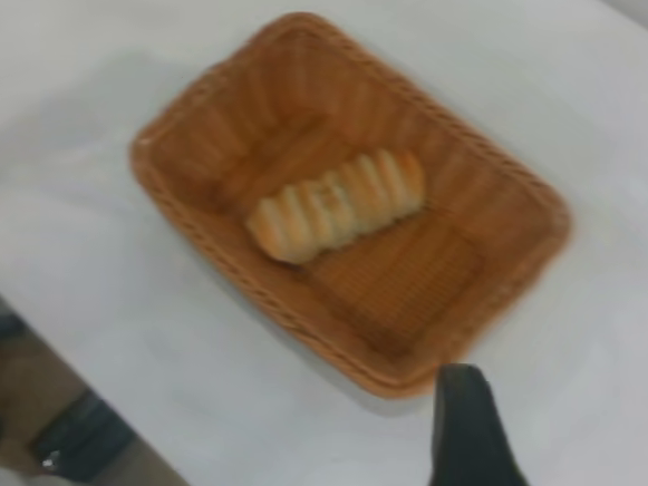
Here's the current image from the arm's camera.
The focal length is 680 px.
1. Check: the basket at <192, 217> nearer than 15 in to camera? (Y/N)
N
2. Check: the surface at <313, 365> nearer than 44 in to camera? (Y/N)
Y
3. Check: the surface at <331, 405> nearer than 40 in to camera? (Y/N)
Y
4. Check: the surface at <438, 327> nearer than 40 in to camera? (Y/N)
Y
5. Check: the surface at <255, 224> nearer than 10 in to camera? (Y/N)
N
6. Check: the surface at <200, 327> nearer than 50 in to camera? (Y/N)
Y
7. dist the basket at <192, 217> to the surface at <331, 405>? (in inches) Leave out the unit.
7.1
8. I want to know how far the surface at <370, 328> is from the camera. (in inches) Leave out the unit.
21.2
